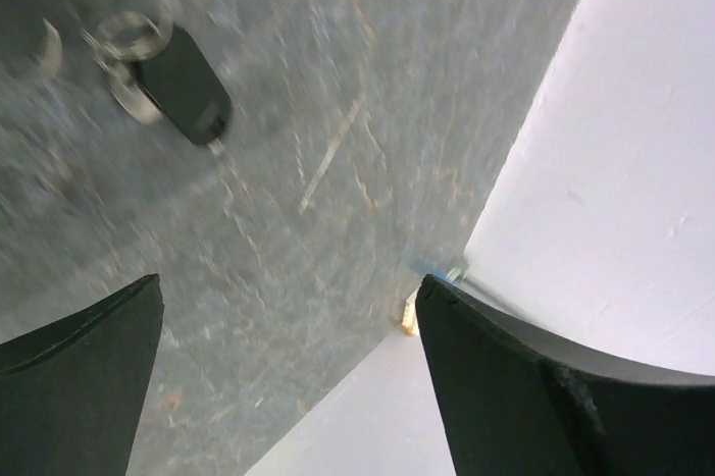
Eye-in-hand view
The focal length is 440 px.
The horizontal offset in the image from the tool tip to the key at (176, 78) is thirty-five millimetres left.
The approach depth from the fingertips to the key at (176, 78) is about forty-three millimetres.
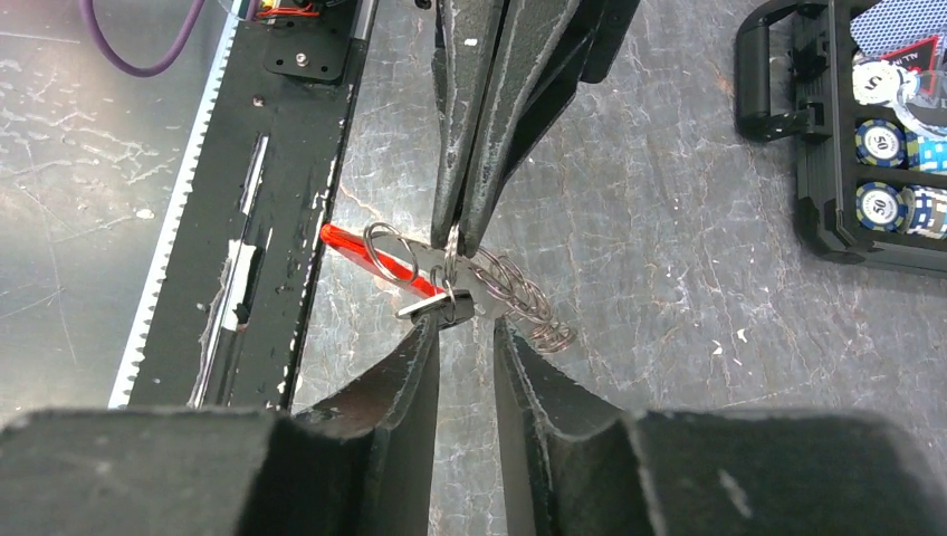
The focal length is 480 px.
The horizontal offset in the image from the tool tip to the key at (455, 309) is four millimetres left.
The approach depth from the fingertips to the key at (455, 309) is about eight millimetres.
